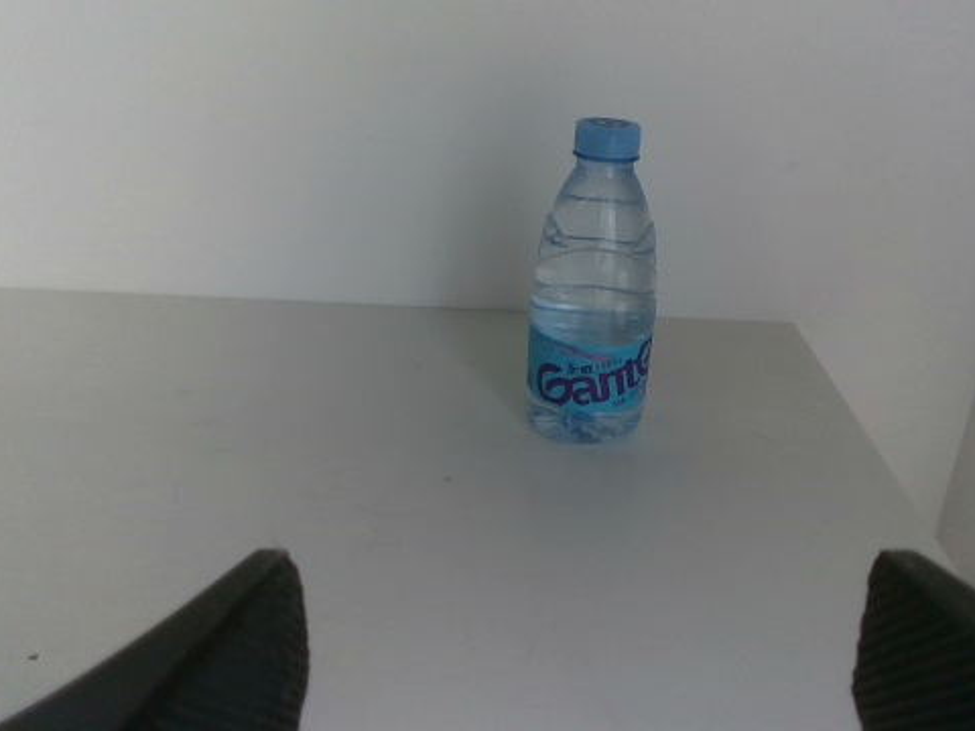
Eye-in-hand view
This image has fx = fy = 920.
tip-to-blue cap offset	2.5 centimetres right, 1.9 centimetres up and 37.0 centimetres forward.
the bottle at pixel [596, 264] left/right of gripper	Right.
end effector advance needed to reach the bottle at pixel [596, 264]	35.9 centimetres.
